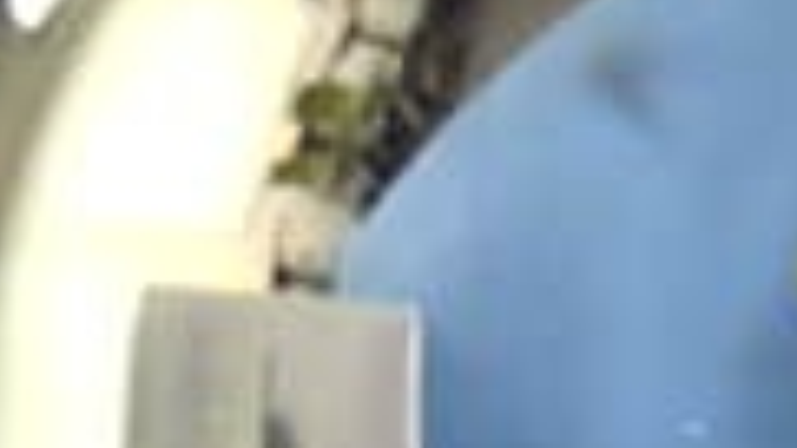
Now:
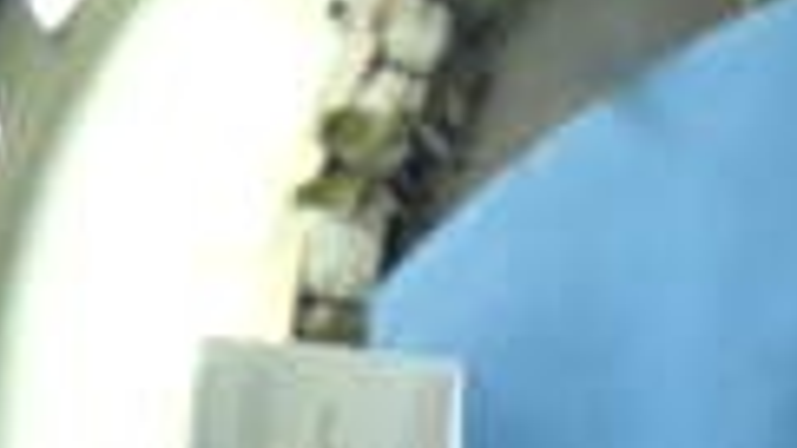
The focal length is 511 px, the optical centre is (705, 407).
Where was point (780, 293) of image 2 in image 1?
[758, 191]
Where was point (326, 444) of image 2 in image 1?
[268, 396]
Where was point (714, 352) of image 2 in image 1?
[684, 264]
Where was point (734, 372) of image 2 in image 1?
[706, 284]
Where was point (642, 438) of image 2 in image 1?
[605, 368]
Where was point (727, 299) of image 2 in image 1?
[699, 204]
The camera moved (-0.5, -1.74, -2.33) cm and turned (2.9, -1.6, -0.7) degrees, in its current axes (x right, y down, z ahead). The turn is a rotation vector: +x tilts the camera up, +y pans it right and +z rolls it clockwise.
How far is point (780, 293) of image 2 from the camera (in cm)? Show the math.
Same point in image 1: (758, 191)
Lens distortion: too large to triangulate
Depth by eye ≈ 16.8 cm
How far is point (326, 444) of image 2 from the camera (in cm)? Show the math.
Same point in image 1: (268, 396)
Lens distortion: too large to triangulate
Depth by eye ≈ 23.0 cm
